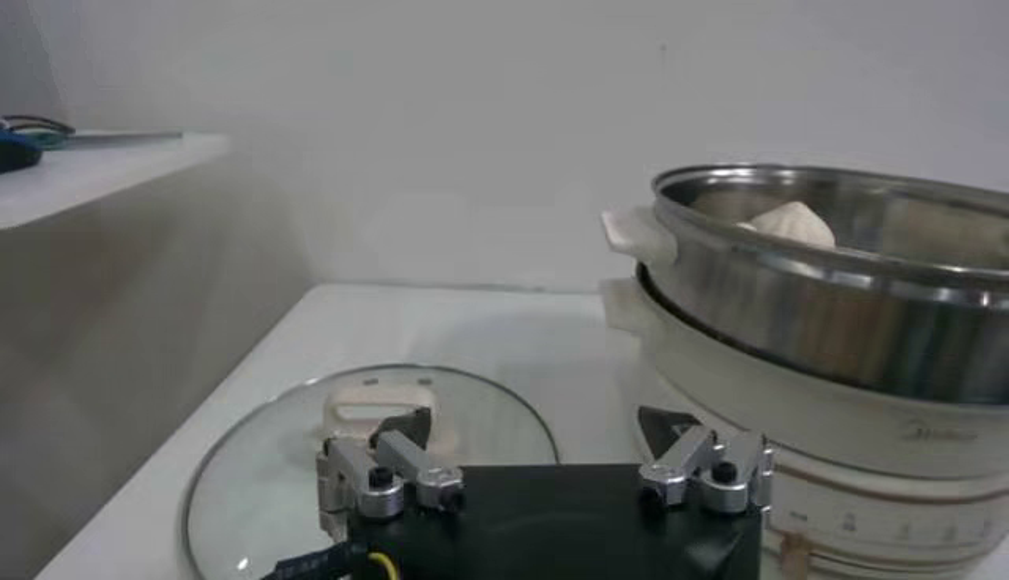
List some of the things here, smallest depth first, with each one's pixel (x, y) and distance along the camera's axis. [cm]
1. white electric cooker: [867, 484], 29.3 cm
2. glass pot lid: [249, 505], 37.6 cm
3. white shelf: [63, 180], 37.6 cm

